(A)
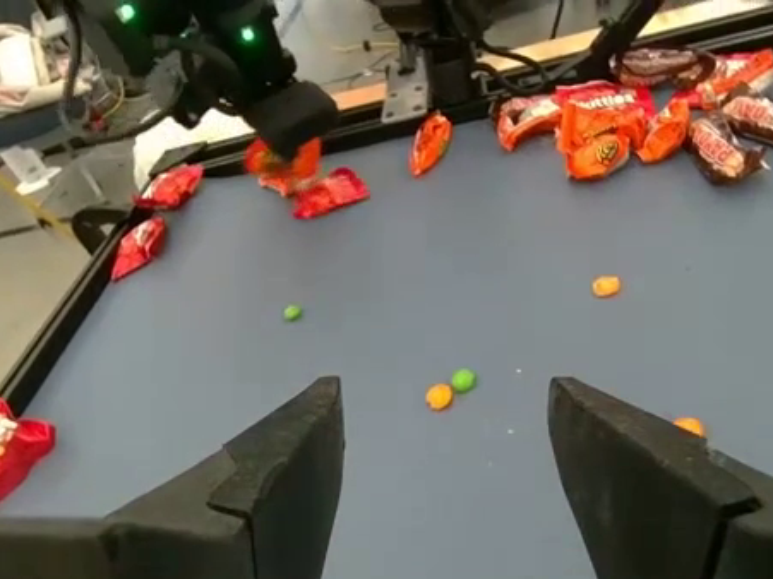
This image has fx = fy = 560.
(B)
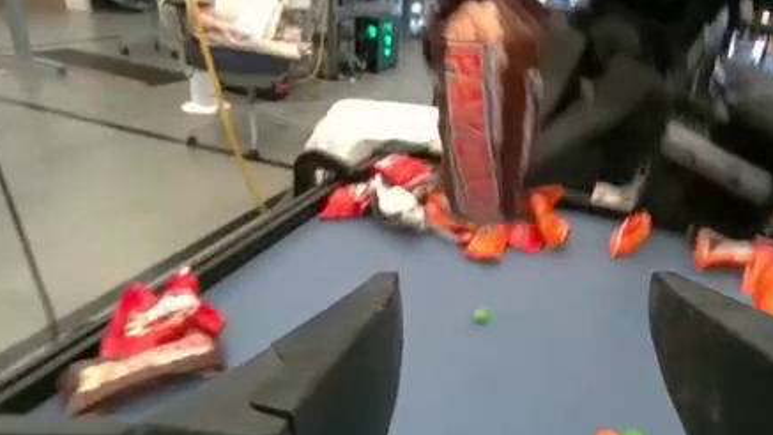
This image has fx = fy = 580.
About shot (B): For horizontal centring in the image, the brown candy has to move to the right.
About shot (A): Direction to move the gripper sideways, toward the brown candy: right.
